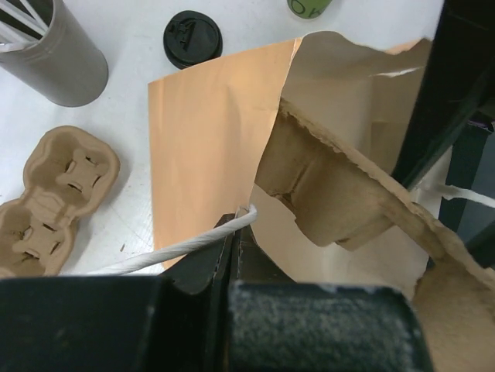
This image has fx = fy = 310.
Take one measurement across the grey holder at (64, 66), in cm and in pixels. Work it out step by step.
Real size ≈ 9.4 cm
Edge pixels: (36, 89), (86, 34)
Apparent size = √((86 - 36)² + (89 - 34)²) = 74 px
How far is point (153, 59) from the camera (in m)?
0.46
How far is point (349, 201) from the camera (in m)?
0.14
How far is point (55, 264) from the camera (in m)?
0.38
